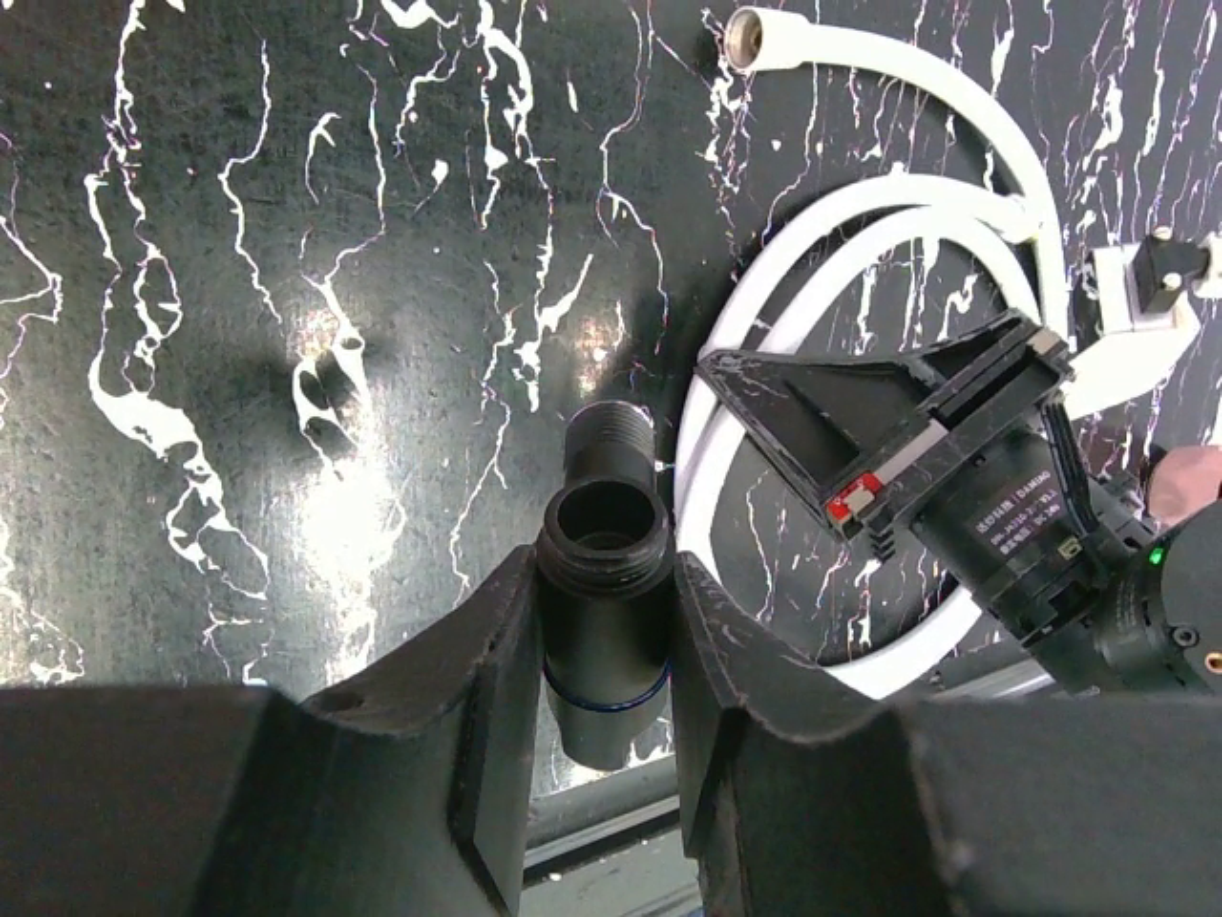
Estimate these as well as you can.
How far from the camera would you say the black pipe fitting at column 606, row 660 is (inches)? 5.1 in.
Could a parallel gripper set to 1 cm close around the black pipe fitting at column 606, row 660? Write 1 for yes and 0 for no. 0
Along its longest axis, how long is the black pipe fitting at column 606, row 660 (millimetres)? 77 mm.
